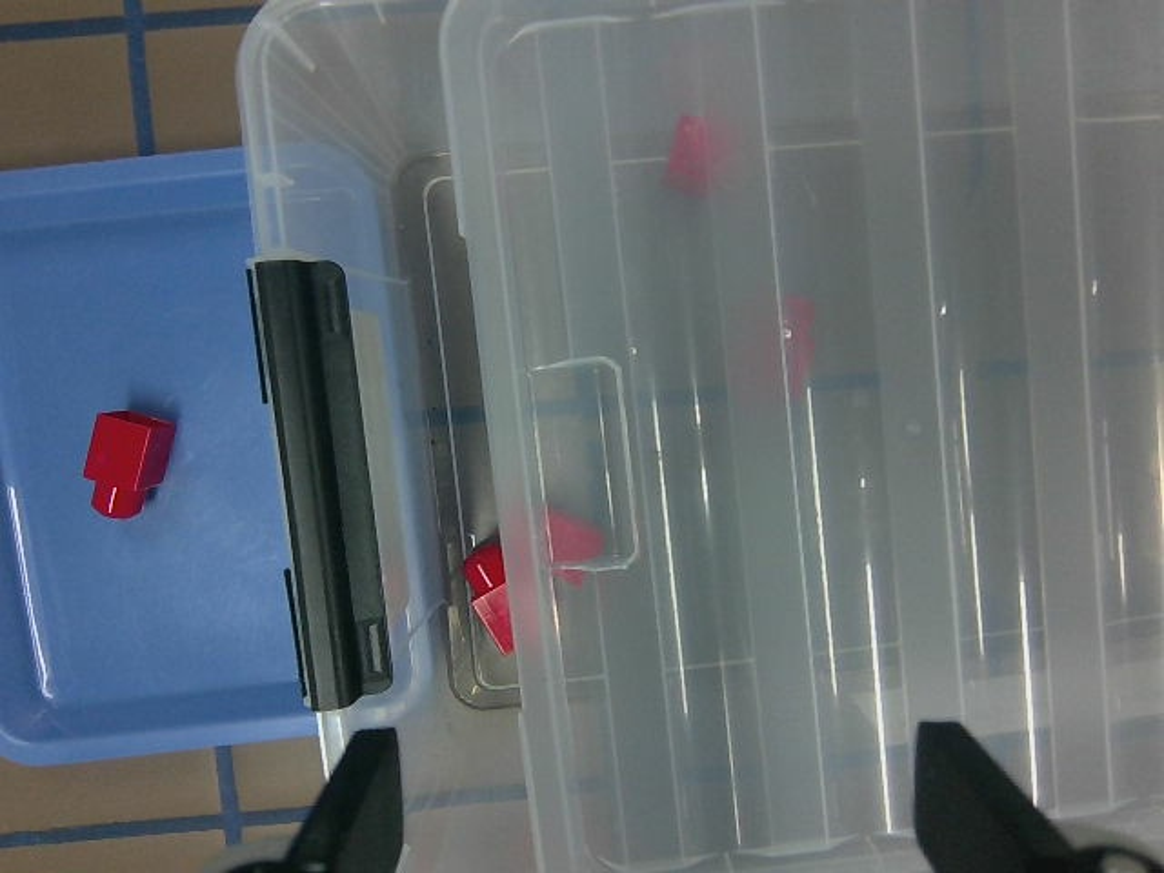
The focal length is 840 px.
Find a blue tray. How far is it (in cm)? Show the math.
Location: (162, 675)
Opposite edges: (92, 164), (156, 752)
Size in the image = sqrt((156 - 92)^2 + (752 - 164)^2) = 591 px
Physical size ≈ 32.7 cm
Distance from the camera = focal length * physical size / size in the image = 840 * 32.7 / 591 = 46.5 cm
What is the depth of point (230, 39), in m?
0.469
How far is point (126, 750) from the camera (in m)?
0.480
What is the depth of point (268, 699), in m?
0.491
